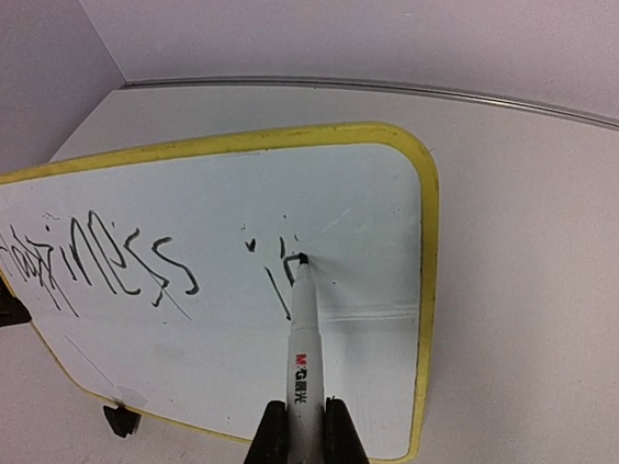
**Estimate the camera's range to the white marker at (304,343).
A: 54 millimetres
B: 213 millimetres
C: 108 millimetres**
C: 108 millimetres

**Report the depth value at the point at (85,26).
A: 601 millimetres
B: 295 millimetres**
A: 601 millimetres

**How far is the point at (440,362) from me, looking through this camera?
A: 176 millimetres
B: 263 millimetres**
B: 263 millimetres

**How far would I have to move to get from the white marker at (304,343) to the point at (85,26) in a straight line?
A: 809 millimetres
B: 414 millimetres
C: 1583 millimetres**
A: 809 millimetres

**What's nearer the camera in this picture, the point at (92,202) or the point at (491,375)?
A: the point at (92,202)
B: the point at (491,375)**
A: the point at (92,202)

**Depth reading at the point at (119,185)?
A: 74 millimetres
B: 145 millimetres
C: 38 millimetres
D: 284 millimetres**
B: 145 millimetres

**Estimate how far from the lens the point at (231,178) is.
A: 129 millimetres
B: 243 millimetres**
A: 129 millimetres

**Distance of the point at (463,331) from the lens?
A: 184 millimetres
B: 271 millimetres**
B: 271 millimetres

